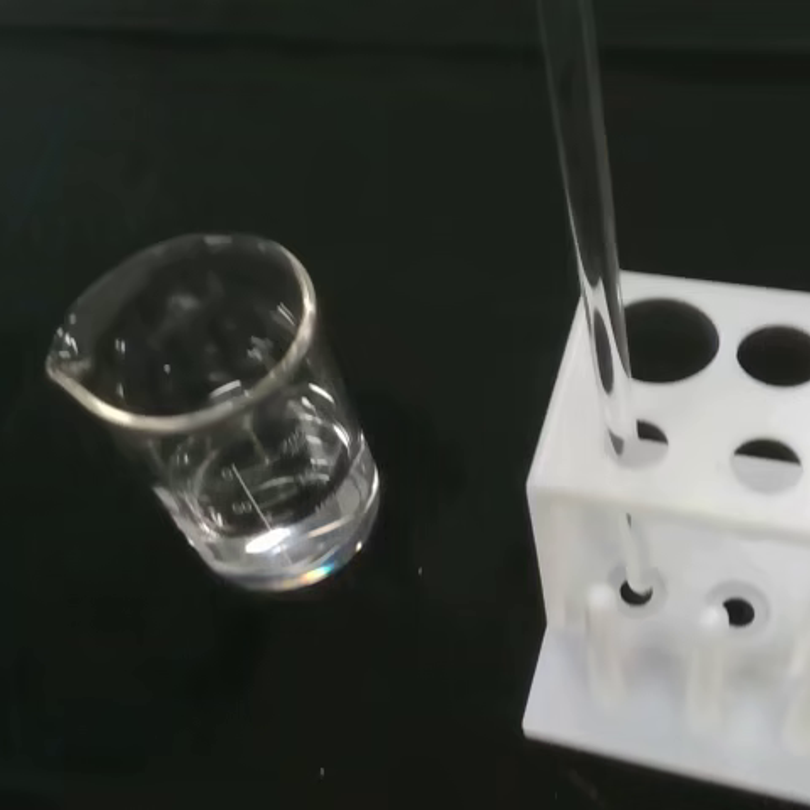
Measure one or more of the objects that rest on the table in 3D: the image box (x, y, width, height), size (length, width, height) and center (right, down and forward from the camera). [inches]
- clear glass beaker: [46, 235, 334, 356], [2.7, 2.6, 3.8], [-1.9, 0.2, 12.6] in

